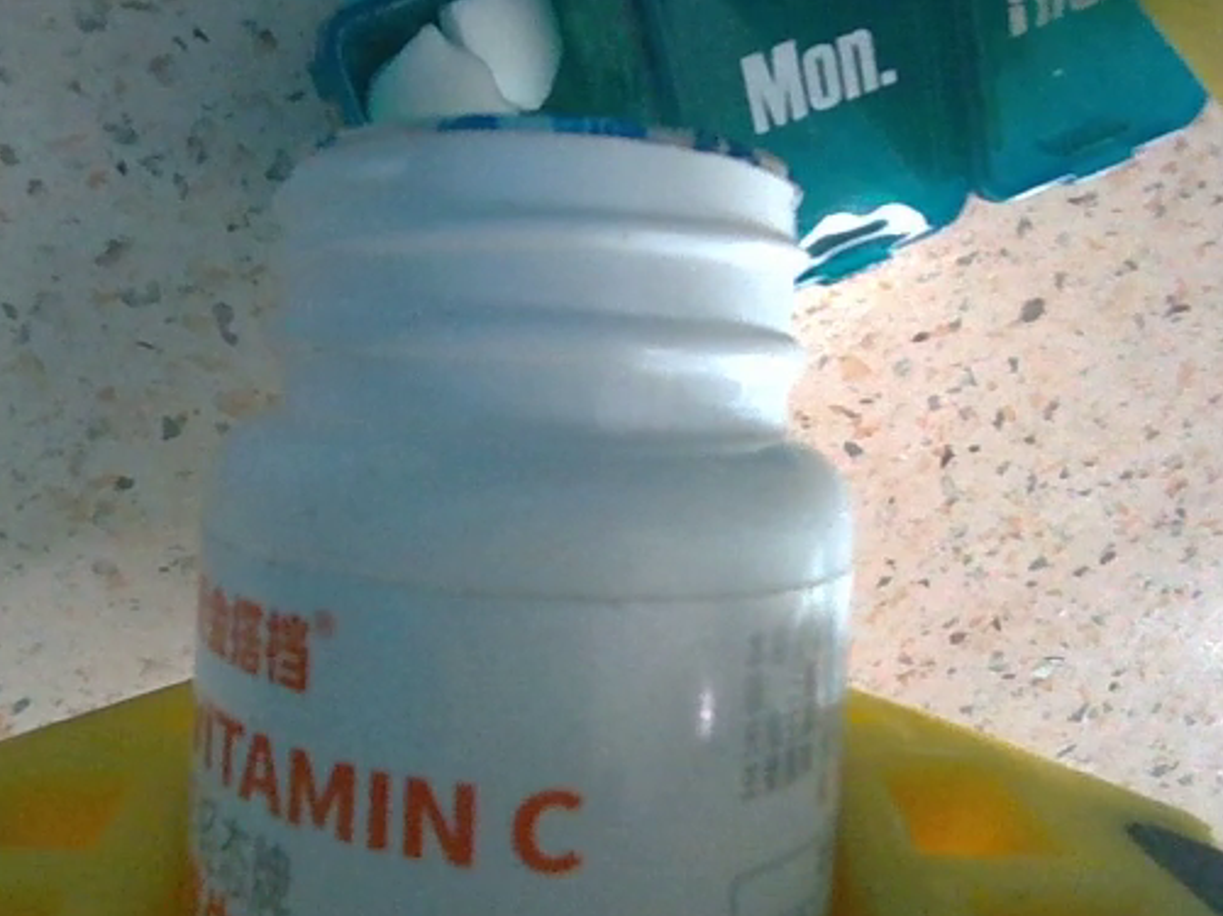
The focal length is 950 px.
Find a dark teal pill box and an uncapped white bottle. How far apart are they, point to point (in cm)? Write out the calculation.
Dark teal pill box: pixel (848, 18), depth ≈ 8.6 cm
Uncapped white bottle: pixel (530, 594), depth ≈ 4.6 cm
Offset in the image plane ≈ 5.3 cm
Depth offset = 8.6 - 4.6 = 4.0 cm
Straight-line distance = √(offset in the image plane² + depth offset²) = √(5.3² + 4.0²) = 6.6 cm
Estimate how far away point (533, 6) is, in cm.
9.0
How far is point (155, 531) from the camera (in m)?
0.111
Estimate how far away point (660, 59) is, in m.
0.087
